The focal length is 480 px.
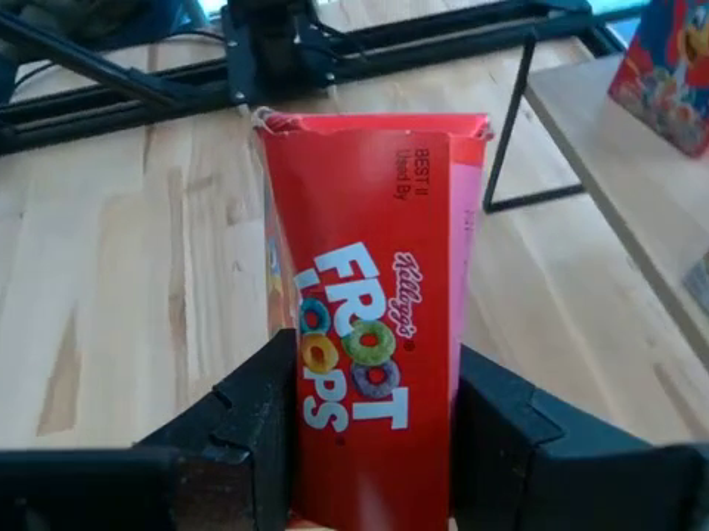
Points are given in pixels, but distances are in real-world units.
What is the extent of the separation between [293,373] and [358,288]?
0.022 meters

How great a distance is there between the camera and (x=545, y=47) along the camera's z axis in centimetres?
59.7

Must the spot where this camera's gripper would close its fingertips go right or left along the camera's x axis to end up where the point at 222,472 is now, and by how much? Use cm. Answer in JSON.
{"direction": "left", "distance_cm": 1.6}

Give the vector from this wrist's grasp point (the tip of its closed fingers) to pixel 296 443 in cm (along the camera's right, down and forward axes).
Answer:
(-1.3, 1.3, -2.6)

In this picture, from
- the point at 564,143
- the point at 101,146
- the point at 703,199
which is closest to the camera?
the point at 703,199

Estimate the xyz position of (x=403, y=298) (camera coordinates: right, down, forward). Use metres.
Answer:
(0.007, 0.005, 0.073)

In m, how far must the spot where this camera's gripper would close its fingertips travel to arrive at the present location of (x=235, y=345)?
0.314

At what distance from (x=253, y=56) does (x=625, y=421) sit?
0.510 m

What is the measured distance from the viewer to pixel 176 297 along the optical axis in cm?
43.0

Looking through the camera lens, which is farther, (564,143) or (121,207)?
(121,207)

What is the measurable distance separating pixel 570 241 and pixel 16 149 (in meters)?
0.624

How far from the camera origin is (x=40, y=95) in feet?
1.932

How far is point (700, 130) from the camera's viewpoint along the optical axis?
280mm

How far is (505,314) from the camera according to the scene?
0.408m

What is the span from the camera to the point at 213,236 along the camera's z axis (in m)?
0.467

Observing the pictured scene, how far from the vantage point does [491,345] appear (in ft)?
1.288

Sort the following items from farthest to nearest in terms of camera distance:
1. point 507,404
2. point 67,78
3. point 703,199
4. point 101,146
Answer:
point 67,78
point 101,146
point 703,199
point 507,404

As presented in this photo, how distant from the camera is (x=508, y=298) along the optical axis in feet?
1.363

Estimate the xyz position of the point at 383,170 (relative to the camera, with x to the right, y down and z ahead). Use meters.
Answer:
(0.004, -0.014, 0.072)

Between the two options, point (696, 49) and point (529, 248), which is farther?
point (529, 248)

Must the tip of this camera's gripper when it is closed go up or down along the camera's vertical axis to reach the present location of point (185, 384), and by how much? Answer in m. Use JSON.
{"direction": "down", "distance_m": 0.079}

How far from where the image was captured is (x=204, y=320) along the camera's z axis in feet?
1.363

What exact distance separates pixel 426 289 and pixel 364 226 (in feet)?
0.044

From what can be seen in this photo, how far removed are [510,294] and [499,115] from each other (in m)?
0.226

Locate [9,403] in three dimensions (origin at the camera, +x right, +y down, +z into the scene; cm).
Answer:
(-29.0, 11.6, 38.0)

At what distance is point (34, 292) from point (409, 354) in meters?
0.484

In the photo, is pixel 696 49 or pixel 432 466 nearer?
pixel 432 466
